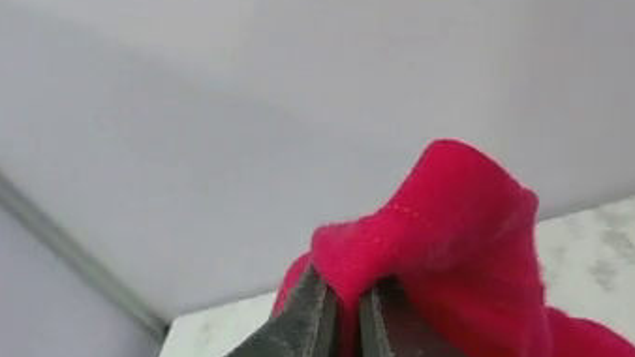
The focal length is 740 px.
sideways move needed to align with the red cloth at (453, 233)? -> That's 2.0 centimeters right.
